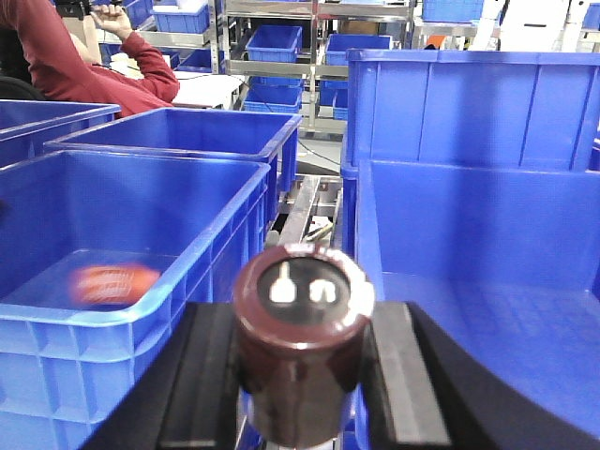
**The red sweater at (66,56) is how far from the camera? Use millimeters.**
Roughly 1166 mm.

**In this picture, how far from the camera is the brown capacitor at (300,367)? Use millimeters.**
Roughly 91 mm.

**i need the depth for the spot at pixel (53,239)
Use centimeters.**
Roughly 65 cm.

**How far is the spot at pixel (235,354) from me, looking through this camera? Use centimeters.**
Roughly 10 cm.

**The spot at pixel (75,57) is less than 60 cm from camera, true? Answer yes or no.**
No.

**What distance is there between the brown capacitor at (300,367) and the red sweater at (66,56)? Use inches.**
Roughly 51 in.

